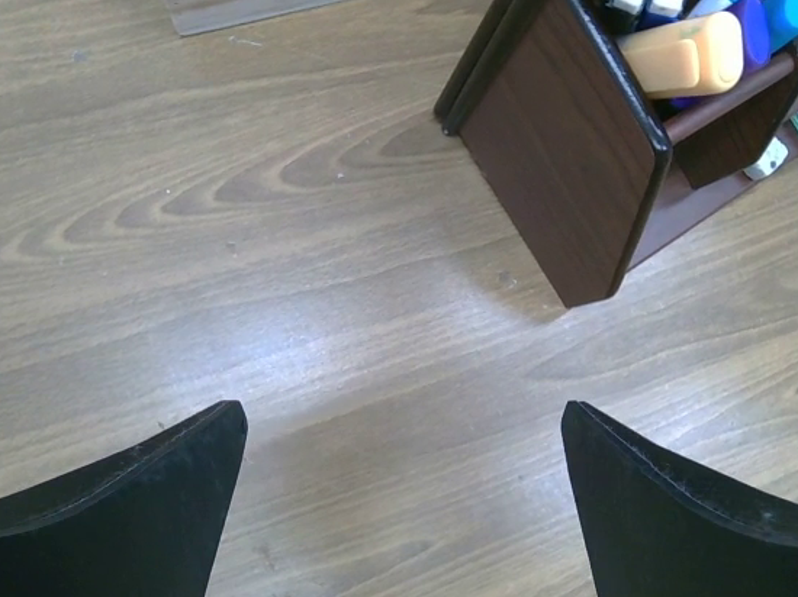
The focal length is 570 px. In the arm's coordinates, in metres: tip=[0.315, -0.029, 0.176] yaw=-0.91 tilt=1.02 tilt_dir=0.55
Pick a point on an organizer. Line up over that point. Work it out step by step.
Organizer: pixel (601, 180)
Spot straight below the gripper: (362, 416)
Error right in the image: about 0.091 m
Error up in the image: about 0.096 m
Image right, in the arm's axes = (cos(yaw), sin(yaw)) = (cos(-0.91), sin(-0.91)) = (0.614, -0.790)
Image up, in the arm's axes = (-sin(yaw), cos(yaw)) = (0.790, 0.614)
Move = error right * image right + error up * image up = 0.091 * (0.614, -0.790) + 0.096 * (0.790, 0.614) = (0.132, -0.013) m
Target = tip + move = (0.315, -0.029) + (0.132, -0.013) = (0.447, -0.042) m
Distance to move = sqrt(0.132^2 + (-0.013)^2) = 0.133 m
Lined up before the move (within 0.02 m)? 0.133 >= 0.02, so no
